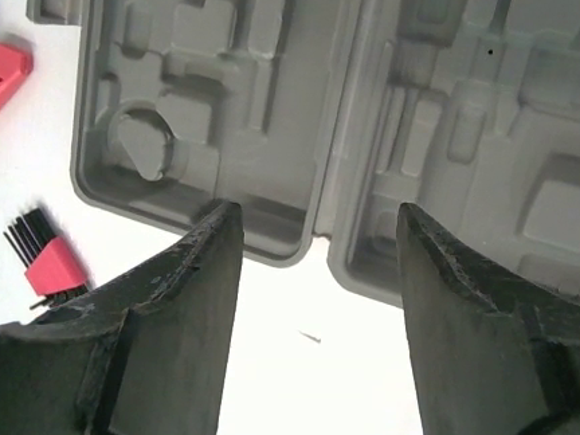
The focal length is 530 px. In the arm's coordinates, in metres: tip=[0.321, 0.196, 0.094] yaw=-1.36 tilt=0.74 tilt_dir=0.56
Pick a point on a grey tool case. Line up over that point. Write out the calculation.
Grey tool case: at (486, 27)
Where the gripper would land: (367, 164)
Gap right in the picture ≈ 0.043 m
Gap up in the picture ≈ 0.053 m
Picture right, in the arm's axes = (cos(yaw), sin(yaw)) = (cos(-1.36), sin(-1.36)) = (0.209, -0.978)
Picture up, in the arm's axes = (-sin(yaw), cos(yaw)) = (0.978, 0.209)
Move = gap right × picture right + gap up × picture up = 0.043 × (0.209, -0.978) + 0.053 × (0.978, 0.209) = (0.061, -0.031) m
Target = tip + move = (0.321, 0.196) + (0.061, -0.031) = (0.382, 0.165) m
Length of the move = √(0.061² + (-0.031)²) = 0.068 m
Already lined up (within 0.02 m)? 0.068 ≥ 0.02, so no
